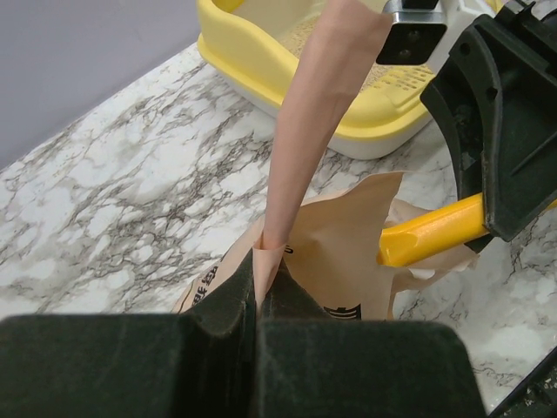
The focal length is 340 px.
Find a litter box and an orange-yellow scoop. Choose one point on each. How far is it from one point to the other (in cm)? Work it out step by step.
Litter box: at (252, 39), depth ≈ 38.0 cm
Orange-yellow scoop: at (406, 243), depth ≈ 18.2 cm
Gap in the image plane ≈ 23.3 cm
Depth gap = 38.0 - 18.2 = 19.8 cm
Distance = √(gap in the image plane² + depth gap²) = √(23.3² + 19.8²) = 30.6 cm
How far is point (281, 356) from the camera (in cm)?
3.2
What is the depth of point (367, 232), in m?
0.158
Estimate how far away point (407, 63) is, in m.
0.261
